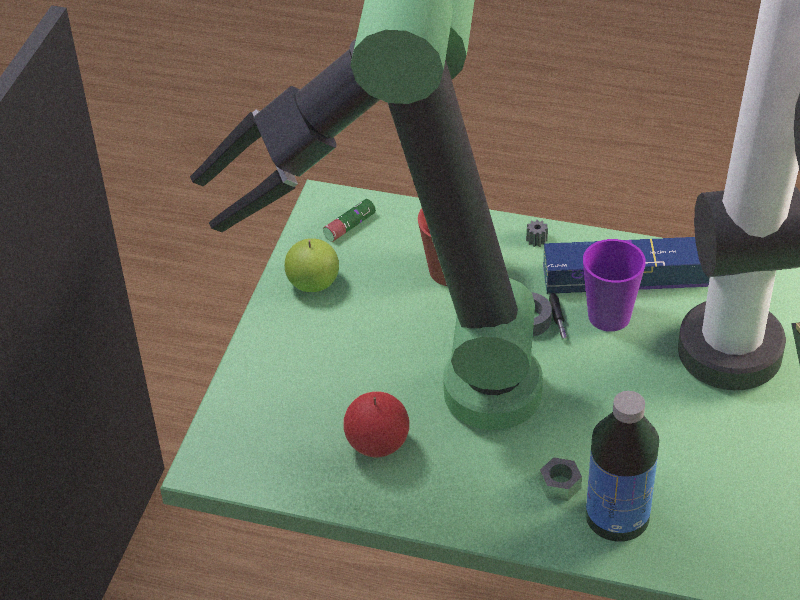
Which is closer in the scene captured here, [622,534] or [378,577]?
[622,534]

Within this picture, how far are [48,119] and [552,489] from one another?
30.70 inches

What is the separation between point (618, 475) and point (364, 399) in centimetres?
29.2

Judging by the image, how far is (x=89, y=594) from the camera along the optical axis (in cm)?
240.7

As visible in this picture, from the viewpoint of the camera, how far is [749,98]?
154.3 centimetres

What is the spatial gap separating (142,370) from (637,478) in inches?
41.87

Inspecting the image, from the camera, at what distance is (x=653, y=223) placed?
9.839 feet

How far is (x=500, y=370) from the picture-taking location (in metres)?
1.714

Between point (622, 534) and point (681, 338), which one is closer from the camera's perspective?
point (622, 534)

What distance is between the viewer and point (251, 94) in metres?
3.300

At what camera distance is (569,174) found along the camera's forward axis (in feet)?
10.172

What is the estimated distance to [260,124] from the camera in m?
1.603

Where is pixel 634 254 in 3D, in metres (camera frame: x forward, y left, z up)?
(1.843, -0.263, 0.051)

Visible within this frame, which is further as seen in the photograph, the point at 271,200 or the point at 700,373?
the point at 700,373

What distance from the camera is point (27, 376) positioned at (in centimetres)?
206.9

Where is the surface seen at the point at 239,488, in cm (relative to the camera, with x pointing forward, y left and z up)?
(173.0, 16.9, -19.9)

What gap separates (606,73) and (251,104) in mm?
717

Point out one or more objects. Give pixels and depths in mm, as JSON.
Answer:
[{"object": "nut", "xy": [560, 487], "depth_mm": 1692}, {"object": "battery", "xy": [349, 220], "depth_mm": 1989}]
